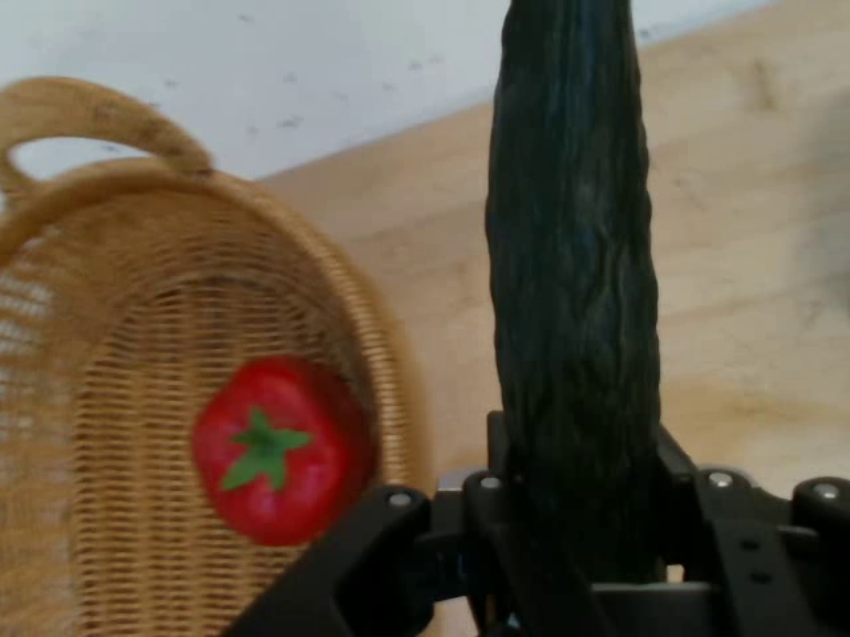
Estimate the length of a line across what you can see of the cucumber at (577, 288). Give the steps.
True span: about 2.9 cm
Endpoints: (492, 295), (656, 282)
Span in the image = sqrt((656 - 492)^2 + (295 - 282)^2) = 165 px
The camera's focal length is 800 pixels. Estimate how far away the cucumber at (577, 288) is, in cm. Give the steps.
Depth = focal length * true span / span in the image = 800 * 2.9 / 165 = 14.1 cm
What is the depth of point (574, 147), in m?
0.133
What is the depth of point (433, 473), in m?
0.368
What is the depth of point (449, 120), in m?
0.368
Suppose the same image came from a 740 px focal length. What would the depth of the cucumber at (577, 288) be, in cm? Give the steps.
Depth = focal length * true span / span in the image = 740 * 2.9 / 165 = 13.0 cm
